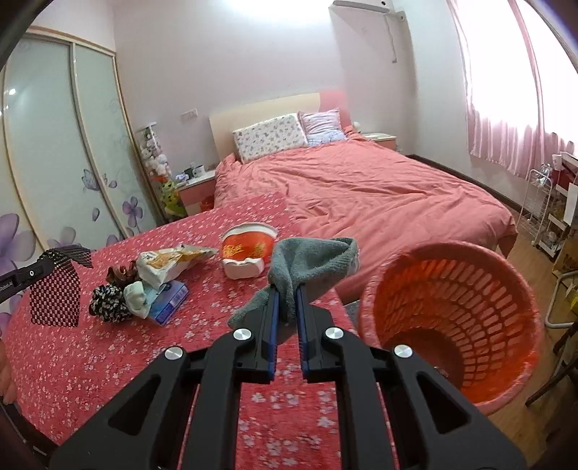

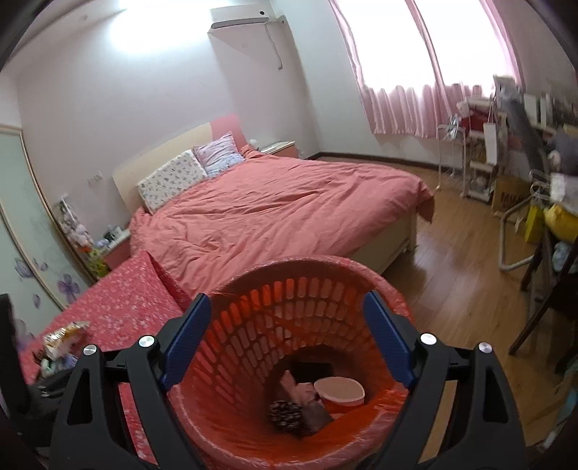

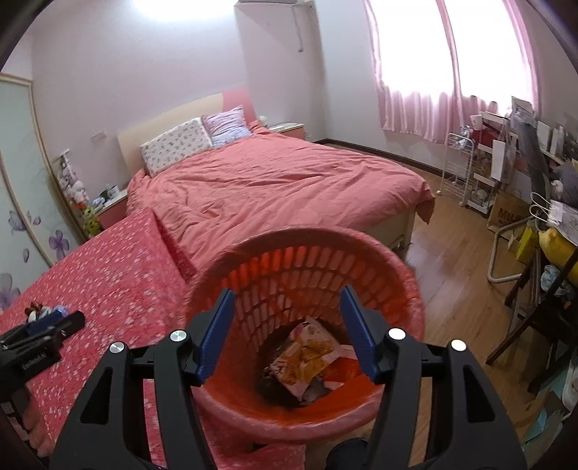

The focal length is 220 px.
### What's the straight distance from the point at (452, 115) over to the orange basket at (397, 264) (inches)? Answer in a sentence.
From the point at (452, 115) to the orange basket at (397, 264) it is 78 inches.

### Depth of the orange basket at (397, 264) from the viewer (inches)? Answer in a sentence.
Judging by eye, the orange basket at (397, 264) is 9 inches from the camera.

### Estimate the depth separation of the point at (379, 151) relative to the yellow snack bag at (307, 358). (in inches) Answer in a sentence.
From the camera, the point at (379, 151) is more distant than the yellow snack bag at (307, 358) by 79 inches.

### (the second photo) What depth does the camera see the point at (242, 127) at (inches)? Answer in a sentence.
The point at (242, 127) appears at a camera distance of 91 inches.

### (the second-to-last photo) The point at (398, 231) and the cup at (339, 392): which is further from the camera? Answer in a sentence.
Checking the point at (398, 231) against the cup at (339, 392), the farther from the camera turns out to be the point at (398, 231).

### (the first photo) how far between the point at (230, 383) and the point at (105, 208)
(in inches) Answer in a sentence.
A straight line from the point at (230, 383) to the point at (105, 208) would be 72 inches long.

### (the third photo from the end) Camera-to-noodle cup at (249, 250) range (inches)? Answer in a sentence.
The z-distance from the camera to the noodle cup at (249, 250) is 12 inches.

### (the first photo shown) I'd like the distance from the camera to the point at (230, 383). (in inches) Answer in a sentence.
The photo places the point at (230, 383) at a depth of 2 inches.

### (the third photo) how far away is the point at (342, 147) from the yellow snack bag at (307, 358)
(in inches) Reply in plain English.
Straight-line distance, the yellow snack bag at (307, 358) to the point at (342, 147): 113 inches.

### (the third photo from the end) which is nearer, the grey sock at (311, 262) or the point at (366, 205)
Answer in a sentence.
In the comparison between the grey sock at (311, 262) and the point at (366, 205), the closer to the camera is the grey sock at (311, 262).

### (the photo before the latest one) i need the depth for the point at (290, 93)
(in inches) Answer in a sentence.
Relative to the camera, the point at (290, 93) sits at a depth of 97 inches.

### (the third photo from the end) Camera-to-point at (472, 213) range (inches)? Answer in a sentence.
From where the picture was taken, the point at (472, 213) is about 28 inches away.

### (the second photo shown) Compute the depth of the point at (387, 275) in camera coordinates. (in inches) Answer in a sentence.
The estimated depth of the point at (387, 275) from the camera is 41 inches.

